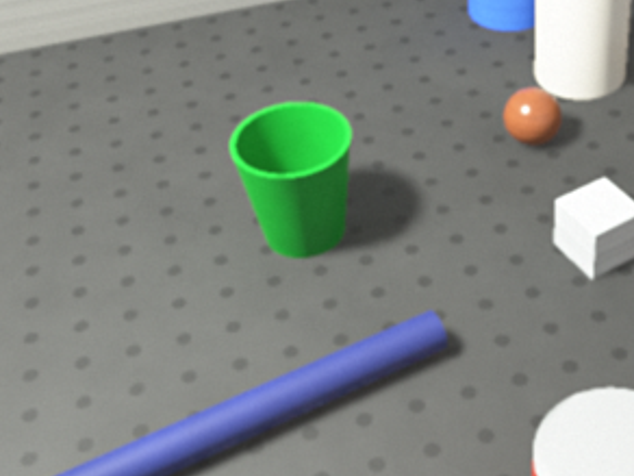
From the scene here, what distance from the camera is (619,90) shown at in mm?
837

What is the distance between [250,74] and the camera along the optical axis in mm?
911

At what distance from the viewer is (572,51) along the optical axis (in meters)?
0.81

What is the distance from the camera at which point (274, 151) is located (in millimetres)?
747

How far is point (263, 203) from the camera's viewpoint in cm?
70.5

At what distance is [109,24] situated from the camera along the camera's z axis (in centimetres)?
101.4

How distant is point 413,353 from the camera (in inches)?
25.45

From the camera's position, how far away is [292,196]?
0.69 metres

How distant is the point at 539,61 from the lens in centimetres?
84.3
